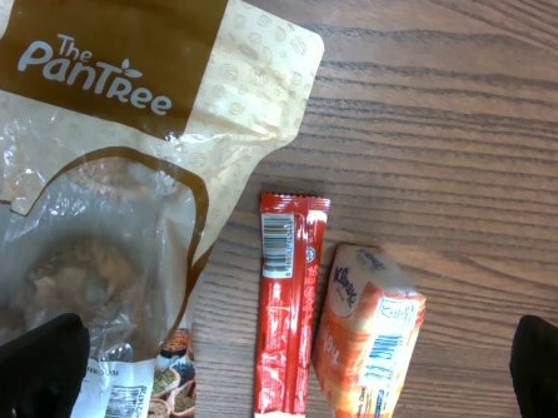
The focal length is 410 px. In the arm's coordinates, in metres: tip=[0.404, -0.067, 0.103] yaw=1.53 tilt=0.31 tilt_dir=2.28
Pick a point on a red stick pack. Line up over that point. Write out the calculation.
Red stick pack: at (292, 213)
Going straight down, the gripper lands at: (241, 209)
Error right in the picture ≈ 0.024 m
Error up in the picture ≈ 0.000 m
Picture right, in the arm's axes = (cos(yaw), sin(yaw)) = (cos(1.53), sin(1.53)) = (0.041, 0.999)
Picture up, in the arm's axes = (-sin(yaw), cos(yaw)) = (-0.999, 0.041)
Move = error right * picture right + error up * picture up = 0.024 * (0.041, 0.999) + 0.000 * (-0.999, 0.041) = (0.001, 0.024) m
New position = tip + move = (0.404, -0.067) + (0.001, 0.024) = (0.405, -0.043) m
Length of the move = sqrt(0.001^2 + 0.024^2) = 0.024 m
Lined up to begin with (within 0.02 m)? 0.024 >= 0.02, so no
